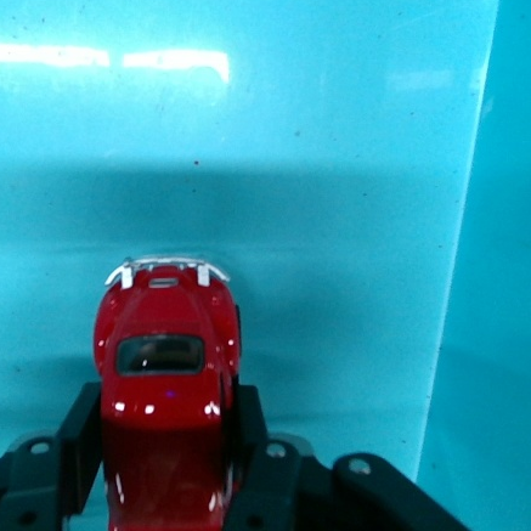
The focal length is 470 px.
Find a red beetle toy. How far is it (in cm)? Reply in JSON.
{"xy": [164, 367], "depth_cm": 13.3}
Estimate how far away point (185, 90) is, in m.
0.169
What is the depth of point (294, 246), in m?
0.187
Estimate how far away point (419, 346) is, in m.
0.204
